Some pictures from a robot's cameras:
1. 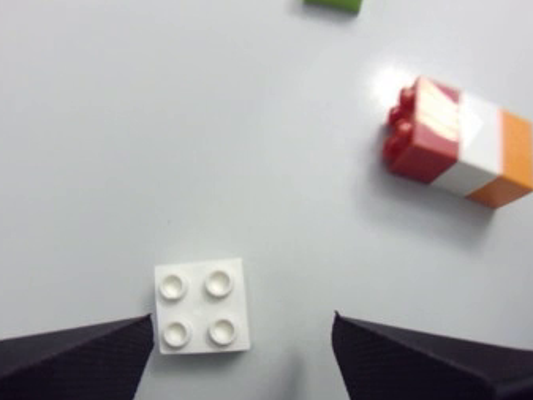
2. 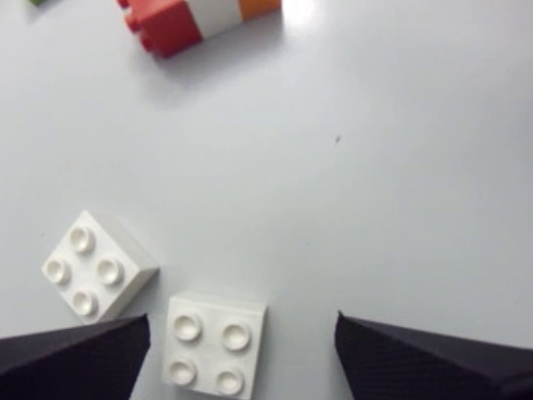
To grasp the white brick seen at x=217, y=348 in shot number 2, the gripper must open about 3.0 cm.
